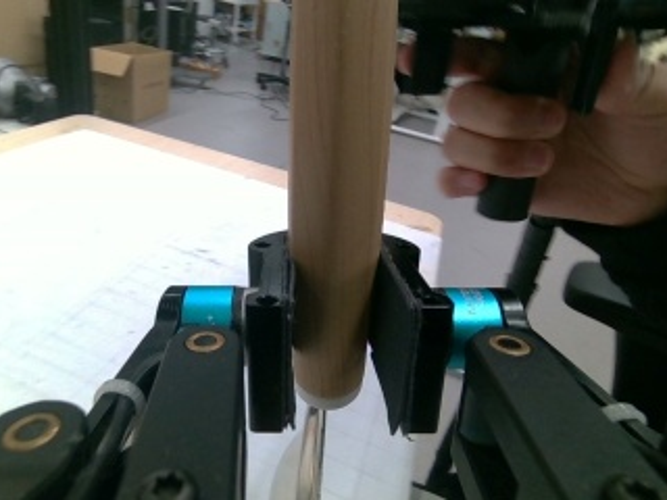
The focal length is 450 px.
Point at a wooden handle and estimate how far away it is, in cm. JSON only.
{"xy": [342, 28], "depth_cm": 7.4}
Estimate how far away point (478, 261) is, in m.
1.88
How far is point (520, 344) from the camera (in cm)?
7.1
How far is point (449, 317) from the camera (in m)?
0.08
